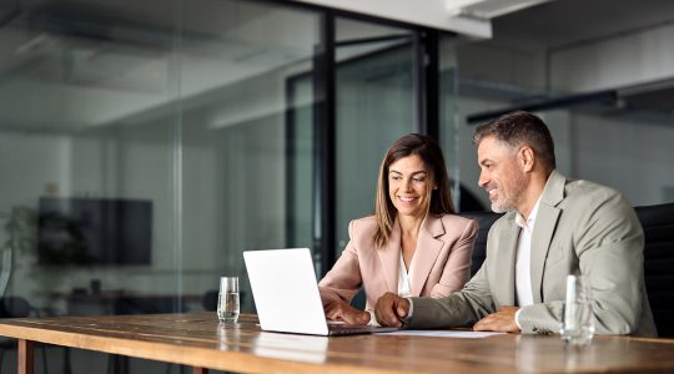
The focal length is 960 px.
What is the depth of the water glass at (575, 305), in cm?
194.5
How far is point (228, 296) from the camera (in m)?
2.883
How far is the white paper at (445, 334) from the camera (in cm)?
237.7
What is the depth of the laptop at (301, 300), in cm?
236.3
